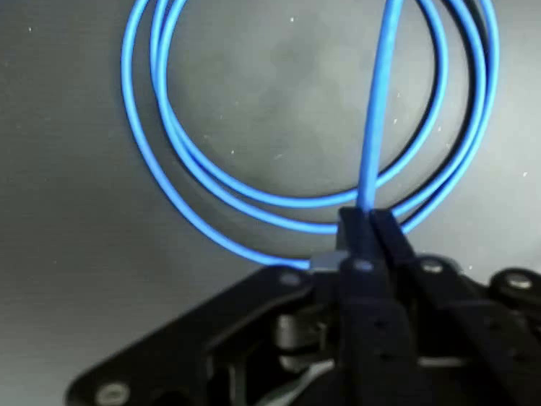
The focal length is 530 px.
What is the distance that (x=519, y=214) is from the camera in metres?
0.345

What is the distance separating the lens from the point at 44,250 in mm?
334

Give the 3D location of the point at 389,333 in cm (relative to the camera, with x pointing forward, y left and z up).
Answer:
(9.5, -2.1, -2.3)

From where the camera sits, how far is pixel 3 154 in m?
0.324

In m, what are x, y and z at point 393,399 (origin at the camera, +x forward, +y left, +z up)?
(0.077, -0.018, -0.028)

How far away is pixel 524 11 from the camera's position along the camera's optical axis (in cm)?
32.5

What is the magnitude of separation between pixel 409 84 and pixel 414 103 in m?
0.013

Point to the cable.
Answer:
(381, 81)

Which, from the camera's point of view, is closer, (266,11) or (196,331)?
(196,331)

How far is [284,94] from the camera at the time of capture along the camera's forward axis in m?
0.326

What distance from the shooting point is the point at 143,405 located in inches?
3.34

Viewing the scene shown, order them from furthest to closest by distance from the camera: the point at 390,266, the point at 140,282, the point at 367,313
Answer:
the point at 140,282
the point at 390,266
the point at 367,313

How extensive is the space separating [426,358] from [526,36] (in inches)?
11.55

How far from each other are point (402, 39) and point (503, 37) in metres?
0.064

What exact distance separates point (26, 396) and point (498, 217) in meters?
0.328

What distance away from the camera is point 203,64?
1.054 feet

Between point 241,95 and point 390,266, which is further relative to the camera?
point 241,95

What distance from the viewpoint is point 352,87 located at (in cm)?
32.7
